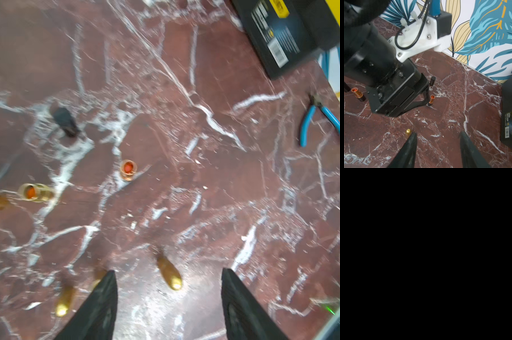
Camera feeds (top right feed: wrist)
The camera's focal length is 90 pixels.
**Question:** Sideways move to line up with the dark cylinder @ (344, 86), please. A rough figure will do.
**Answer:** left by 13 inches

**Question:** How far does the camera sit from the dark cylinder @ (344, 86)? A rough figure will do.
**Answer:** around 13 inches

